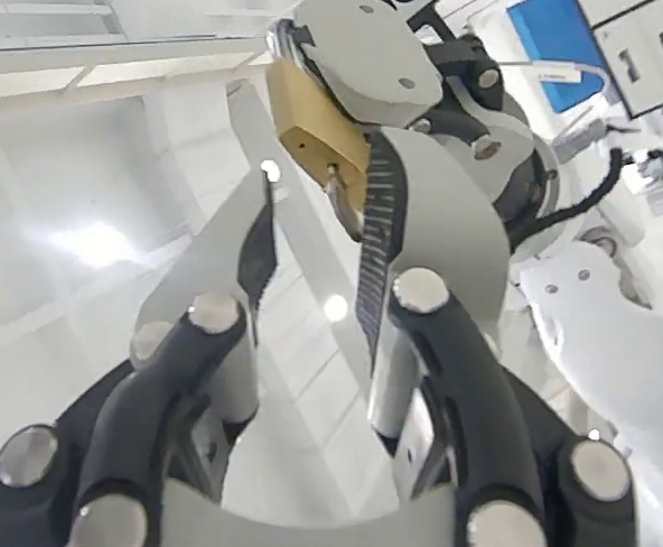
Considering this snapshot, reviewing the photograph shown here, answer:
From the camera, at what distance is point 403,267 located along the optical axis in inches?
4.24

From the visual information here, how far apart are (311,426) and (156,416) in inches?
161.97

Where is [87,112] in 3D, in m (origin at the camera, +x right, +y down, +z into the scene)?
(-1.644, -1.080, 3.447)

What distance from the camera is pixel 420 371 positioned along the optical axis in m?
0.09

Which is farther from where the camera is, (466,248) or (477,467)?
(466,248)

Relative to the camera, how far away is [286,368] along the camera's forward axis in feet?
13.30

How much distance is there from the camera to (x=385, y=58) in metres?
0.18

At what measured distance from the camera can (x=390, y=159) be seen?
4.97 inches

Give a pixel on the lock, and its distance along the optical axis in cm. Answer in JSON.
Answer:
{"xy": [315, 126], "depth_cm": 16.9}

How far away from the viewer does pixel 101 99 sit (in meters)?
3.27

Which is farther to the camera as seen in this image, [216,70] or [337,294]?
[337,294]

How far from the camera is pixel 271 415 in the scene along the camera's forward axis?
401.1 cm

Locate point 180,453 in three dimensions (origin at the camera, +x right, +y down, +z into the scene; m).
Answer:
(-0.021, 0.026, 0.082)

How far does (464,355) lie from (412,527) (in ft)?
0.09

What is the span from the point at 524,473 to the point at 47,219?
135.82 inches

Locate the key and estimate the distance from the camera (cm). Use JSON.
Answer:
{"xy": [338, 191], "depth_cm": 17.9}

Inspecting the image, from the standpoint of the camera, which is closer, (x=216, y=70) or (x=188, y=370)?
(x=188, y=370)

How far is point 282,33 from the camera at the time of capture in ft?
0.58

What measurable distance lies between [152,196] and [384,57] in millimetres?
3780
